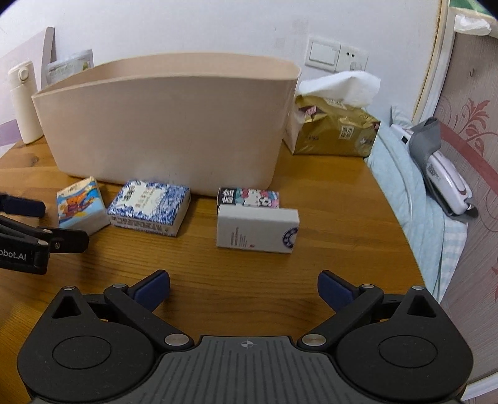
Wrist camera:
Which way, left or right, should you tell someone standing behind the camera and facing the same way to turn so the blue-patterned tissue pack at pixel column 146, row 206 is straight ahead?
Left.
To spot the blue-patterned tissue pack near the beginning of an edge-to-edge sweep of the photo, should the sweep begin at the left or right edge?
Left.
